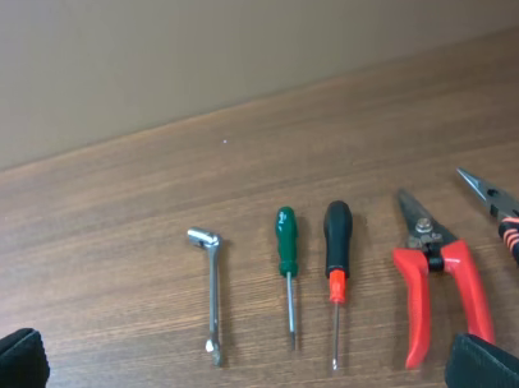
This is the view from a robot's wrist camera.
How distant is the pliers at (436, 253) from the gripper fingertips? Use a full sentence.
Distance from the claw tips to the pliers at (436, 253) is estimated at 23.7 centimetres.
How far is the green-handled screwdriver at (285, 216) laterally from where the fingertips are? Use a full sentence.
Lining my fingers up with the green-handled screwdriver at (285, 216) takes a sideways move of 3.2 centimetres to the right.
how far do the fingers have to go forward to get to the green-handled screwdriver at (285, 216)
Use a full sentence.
Ignoring sideways offset, the green-handled screwdriver at (285, 216) is ahead of the fingertips along the gripper's axis by 24.7 centimetres.
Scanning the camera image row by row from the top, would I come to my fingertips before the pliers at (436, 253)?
No.
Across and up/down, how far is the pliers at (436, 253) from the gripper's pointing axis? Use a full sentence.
It's 13.2 centimetres to the right and 8.3 centimetres down in the gripper's frame.
